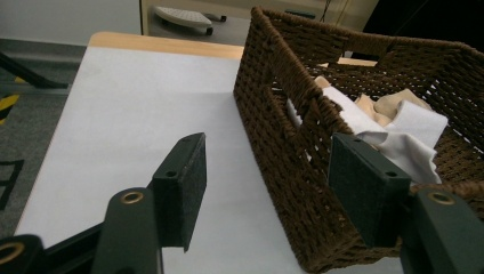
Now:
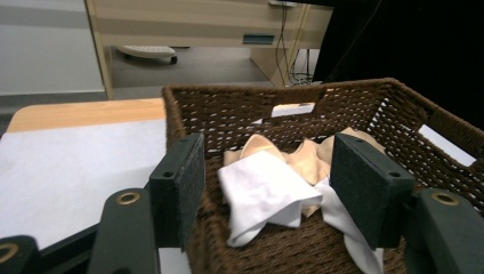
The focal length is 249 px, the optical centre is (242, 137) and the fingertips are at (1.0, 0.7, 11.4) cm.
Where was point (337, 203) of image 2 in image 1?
[399, 147]
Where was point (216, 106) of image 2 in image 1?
[292, 39]
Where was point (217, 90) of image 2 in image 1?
[298, 21]
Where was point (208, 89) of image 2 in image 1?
[290, 18]
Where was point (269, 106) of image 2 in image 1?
[339, 50]
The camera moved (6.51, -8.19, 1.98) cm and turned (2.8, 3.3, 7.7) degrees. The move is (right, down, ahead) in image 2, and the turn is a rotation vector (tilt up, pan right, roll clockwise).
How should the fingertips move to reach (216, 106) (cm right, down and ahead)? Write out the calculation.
Match in image 1: (292, 39)
Lens distortion: small
With the camera's turn undone = (292, 39) rotated by (-2.8, -3.3, -7.7) degrees = (264, 49)
Disparity in y = 49 - 106 = -57 px
Pixels from centre = 49 - 137 = -88 px
Depth = (focal length × move down - pixels from centre × move ahead) / disparity = (249 × (-8.19) - (-88) × 1.98) / (-57) = (-2039.31 - (-174.24)) / (-57) = -1865.07 / (-57) = 32.7 cm
Right of the camera = (x - centre x) × depth / focal length = (216 - 242) × 32.7 / 249 = -3.4 cm
Down from the camera = (y - centre y) × depth / focal length = (106 - 137) × 32.7 / 249 = -4.1 cm
Offset = (right, down, depth) - fingertips = (-3.4, -4.1, 32.7) - (1.0, 0.7, 11.4) = (-4.4, -4.8, 21.3) cm
Between the fingers? no
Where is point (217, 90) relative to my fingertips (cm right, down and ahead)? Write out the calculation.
Match in image 1: (298, 21)
Lens distortion: small
With the camera's turn undone = (298, 21) rotated by (-2.8, -3.3, -7.7) degrees = (267, 31)
Disparity in y = 31 - 90 = -59 px
Pixels from centre = 31 - 137 = -106 px
Depth = (focal length × move down - pixels from centre × move ahead) / disparity = (249 × (-8.19) - (-106) × 1.98) / (-59) = (-2039.31 - (-209.88)) / (-59) = -1829.43 / (-59) = 31.0 cm
Right of the camera = (x - centre x) × depth / focal length = (217 - 242) × 31.0 / 249 = -3.1 cm
Down from the camera = (y - centre y) × depth / focal length = (90 - 137) × 31.0 / 249 = -5.9 cm
Offset = (right, down, depth) - fingertips = (-3.1, -5.9, 31.0) - (1.0, 0.7, 11.4) = (-4.1, -6.6, 19.6) cm
Between the fingers? no
